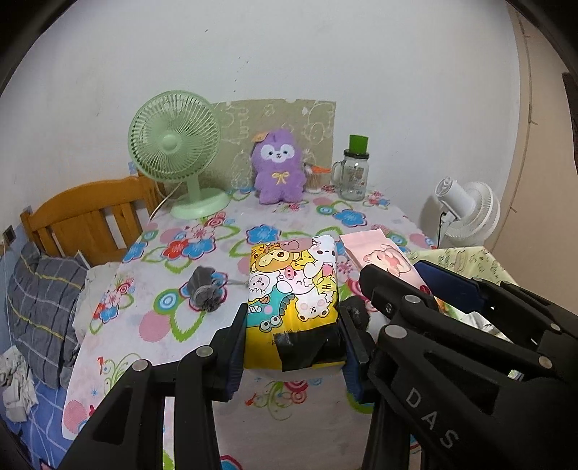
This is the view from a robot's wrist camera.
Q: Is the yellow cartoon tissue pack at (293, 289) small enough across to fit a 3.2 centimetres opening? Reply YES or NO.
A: NO
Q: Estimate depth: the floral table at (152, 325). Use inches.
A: Close to 10.8 inches.
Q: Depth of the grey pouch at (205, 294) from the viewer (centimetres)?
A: Roughly 28.6 centimetres from the viewpoint.
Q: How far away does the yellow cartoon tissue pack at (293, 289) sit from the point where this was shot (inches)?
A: About 4.3 inches.
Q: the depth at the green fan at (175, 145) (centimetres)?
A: 37.5 centimetres from the camera.
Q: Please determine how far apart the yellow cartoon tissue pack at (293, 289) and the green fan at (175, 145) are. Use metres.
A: Straight line: 0.431 metres.
